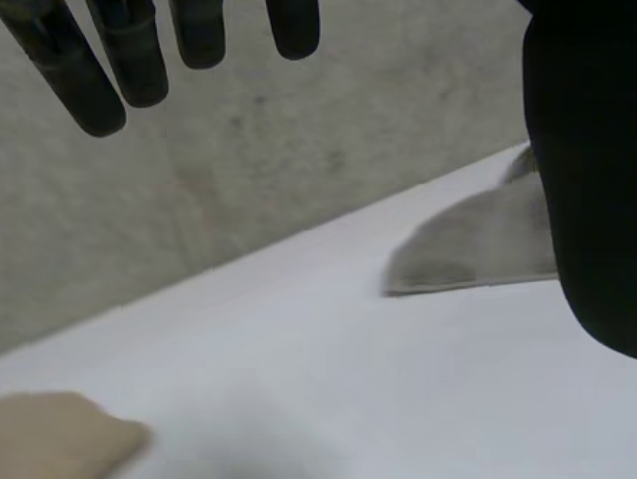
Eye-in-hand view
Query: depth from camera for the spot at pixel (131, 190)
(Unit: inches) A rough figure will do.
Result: 24
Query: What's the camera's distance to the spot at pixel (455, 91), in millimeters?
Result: 808
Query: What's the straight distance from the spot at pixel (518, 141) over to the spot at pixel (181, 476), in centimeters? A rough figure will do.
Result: 79
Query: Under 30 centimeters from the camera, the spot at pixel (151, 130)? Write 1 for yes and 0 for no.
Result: 0
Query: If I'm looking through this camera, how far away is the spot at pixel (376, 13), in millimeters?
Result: 733
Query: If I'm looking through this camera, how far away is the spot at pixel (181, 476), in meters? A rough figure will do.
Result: 0.23
